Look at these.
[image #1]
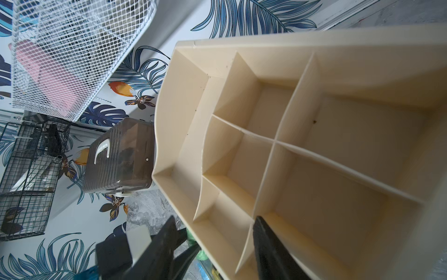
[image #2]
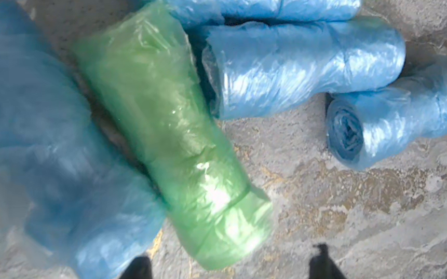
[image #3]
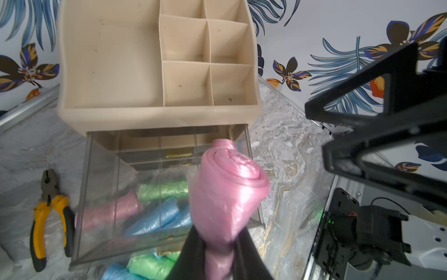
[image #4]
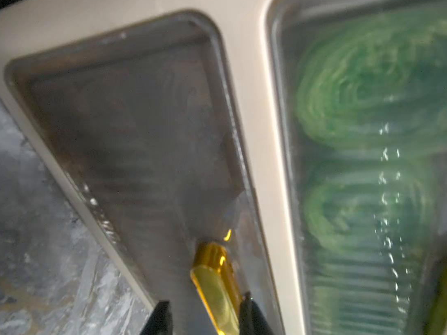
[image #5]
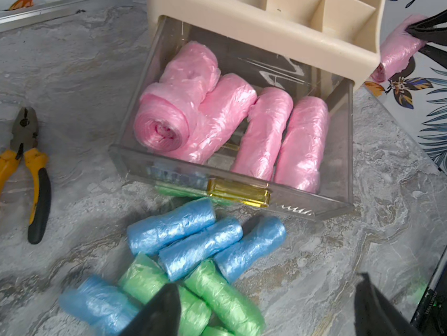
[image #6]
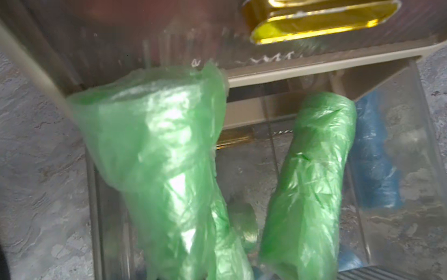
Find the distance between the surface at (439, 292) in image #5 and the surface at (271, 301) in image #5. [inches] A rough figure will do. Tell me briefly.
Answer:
Roughly 12 inches in a straight line.
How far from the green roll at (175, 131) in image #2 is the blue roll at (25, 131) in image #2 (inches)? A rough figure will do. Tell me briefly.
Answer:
Close to 2 inches.
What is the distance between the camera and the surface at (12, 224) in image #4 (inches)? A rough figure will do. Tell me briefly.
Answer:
I'd estimate 4 inches.
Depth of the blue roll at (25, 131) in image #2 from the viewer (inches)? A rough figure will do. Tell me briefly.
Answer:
Approximately 4 inches.
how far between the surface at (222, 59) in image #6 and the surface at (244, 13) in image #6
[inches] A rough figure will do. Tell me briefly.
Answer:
Around 1 inch.
